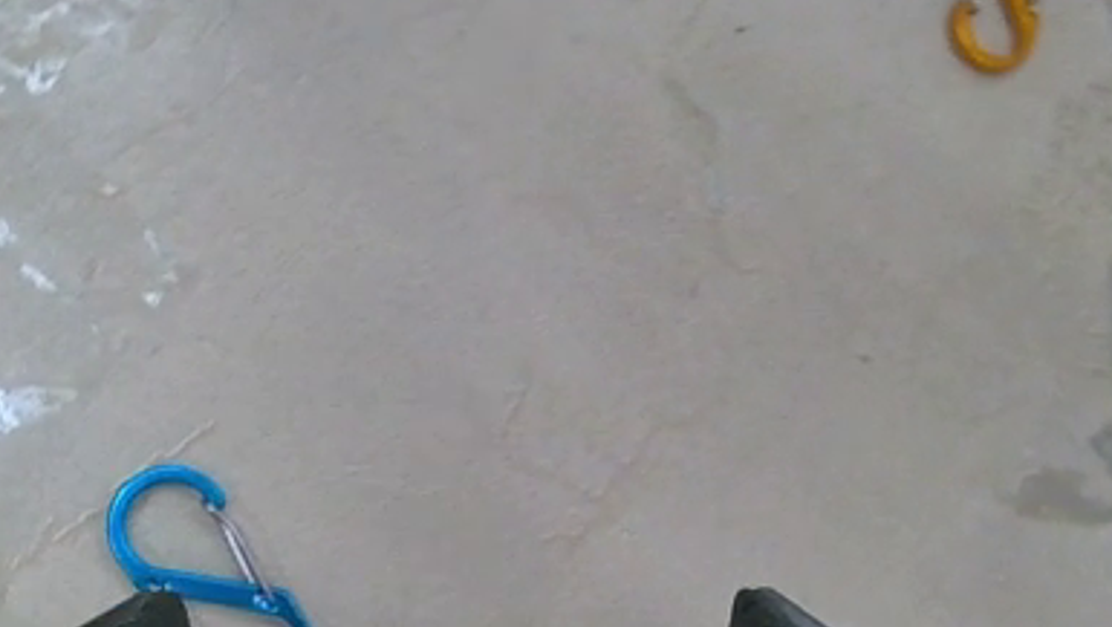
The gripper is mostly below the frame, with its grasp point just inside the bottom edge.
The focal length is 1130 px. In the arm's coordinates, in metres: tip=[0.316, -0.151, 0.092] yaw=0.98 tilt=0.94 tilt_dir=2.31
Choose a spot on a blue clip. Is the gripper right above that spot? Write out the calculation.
Blue clip: at (249, 593)
Where the gripper would land: (348, 580)
Offset right in the image ≈ -0.019 m
Offset up in the image ≈ -0.002 m
Image right, in the arm's axes = (cos(yaw), sin(yaw)) = (cos(0.98), sin(0.98)) = (0.557, 0.830)
Image up, in the arm's axes = (-sin(yaw), cos(yaw)) = (-0.830, 0.557)
Move = offset right × image right + offset up × image up = -0.019 × (0.557, 0.830) + (-0.002) × (-0.830, 0.557) = (-0.009, -0.017) m
Target = tip + move = (0.316, -0.151) + (-0.009, -0.017) = (0.307, -0.168) m
Length of the move = √((-0.009)² + (-0.017)²) = 0.019 m
Lined up (within 0.02 m)? 0.019 < 0.02, so yes
